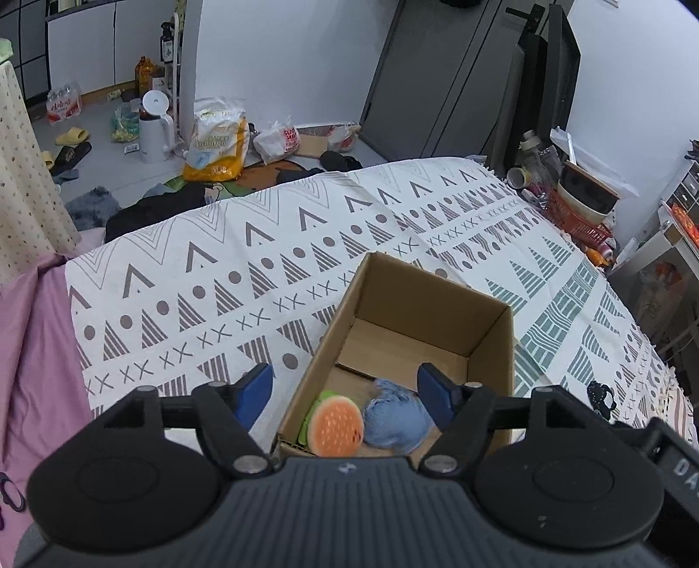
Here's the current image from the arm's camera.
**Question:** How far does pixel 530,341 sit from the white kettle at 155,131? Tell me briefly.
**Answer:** Looks like 137.0 cm.

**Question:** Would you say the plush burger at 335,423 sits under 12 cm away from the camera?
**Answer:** no

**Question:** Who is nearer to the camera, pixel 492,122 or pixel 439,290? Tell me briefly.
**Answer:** Pixel 439,290, I think.

